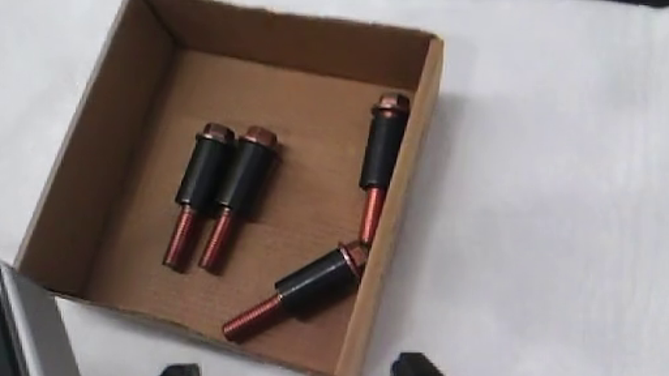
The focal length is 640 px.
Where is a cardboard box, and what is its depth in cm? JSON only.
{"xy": [187, 62], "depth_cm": 36.0}
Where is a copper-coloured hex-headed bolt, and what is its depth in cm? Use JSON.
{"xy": [329, 277], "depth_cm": 29.8}
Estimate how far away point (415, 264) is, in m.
0.31
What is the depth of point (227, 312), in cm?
31.6
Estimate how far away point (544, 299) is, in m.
0.30
